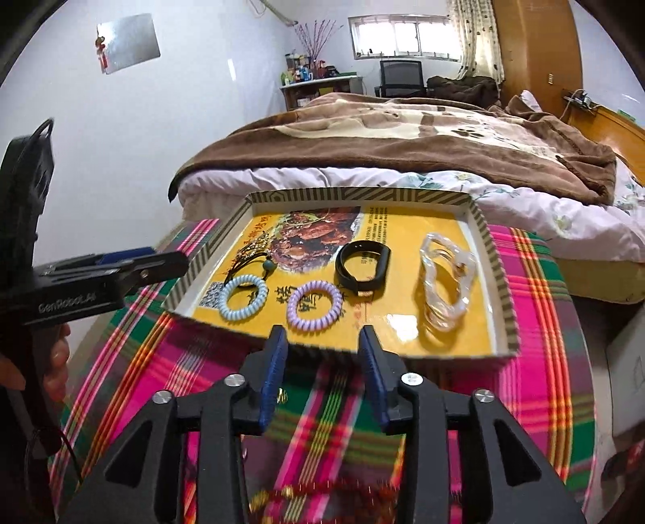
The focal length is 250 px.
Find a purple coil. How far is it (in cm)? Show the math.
Location: (327, 288)
Edge pixels: (288, 301), (340, 310)
Size in the image = sqrt((340 - 288)^2 + (310 - 301)^2) = 53 px
Physical size: about 5.0 cm
Distance from the camera = focal length * physical size / size in the image = 250 * 5.0 / 53 = 23.6 cm
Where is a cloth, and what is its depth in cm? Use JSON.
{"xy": [321, 435], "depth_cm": 14.9}
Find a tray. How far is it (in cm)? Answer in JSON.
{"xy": [330, 217], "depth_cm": 33.4}
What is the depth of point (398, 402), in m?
0.071
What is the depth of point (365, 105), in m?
1.070
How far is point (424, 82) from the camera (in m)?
1.778
